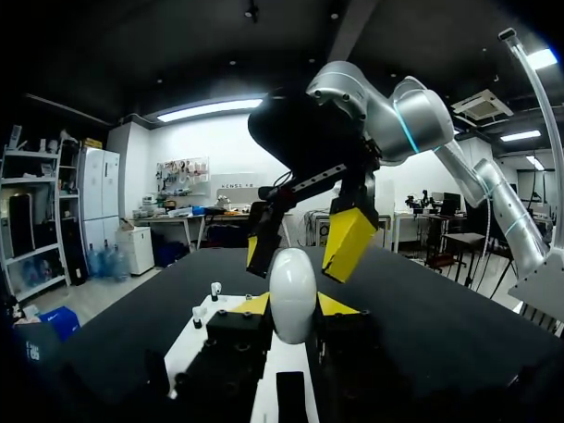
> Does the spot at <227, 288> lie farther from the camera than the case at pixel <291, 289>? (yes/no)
Yes.
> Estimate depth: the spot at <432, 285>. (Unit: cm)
29.4 cm.
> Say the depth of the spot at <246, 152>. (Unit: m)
3.117 m.
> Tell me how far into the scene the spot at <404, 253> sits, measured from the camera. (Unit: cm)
302.1 cm.
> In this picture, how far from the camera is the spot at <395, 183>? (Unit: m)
3.053 m.
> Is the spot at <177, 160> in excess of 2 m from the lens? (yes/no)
Yes.
